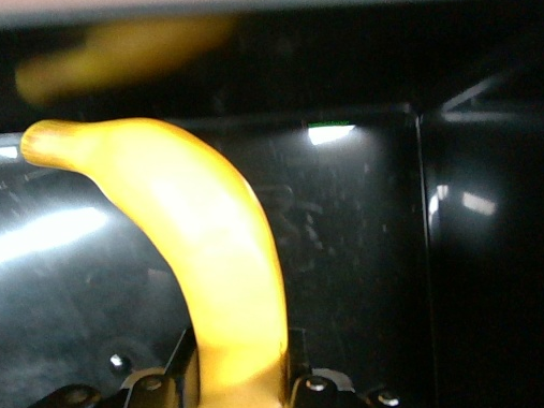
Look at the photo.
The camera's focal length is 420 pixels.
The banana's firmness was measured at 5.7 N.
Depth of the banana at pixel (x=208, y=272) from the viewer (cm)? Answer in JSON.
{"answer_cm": 13.3}
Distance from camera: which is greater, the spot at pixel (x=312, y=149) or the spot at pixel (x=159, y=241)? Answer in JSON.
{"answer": "spot at pixel (x=312, y=149)"}
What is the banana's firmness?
The banana's firmness is 5.7 N.
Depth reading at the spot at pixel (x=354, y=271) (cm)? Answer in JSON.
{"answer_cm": 19.6}
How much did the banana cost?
The photo can't show what the banana cost.
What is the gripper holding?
The gripper appears to be holding a banana between its jaws.
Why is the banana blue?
The banana isn't blue; it's yellow.
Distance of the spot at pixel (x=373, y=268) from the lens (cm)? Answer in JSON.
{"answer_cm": 19.6}
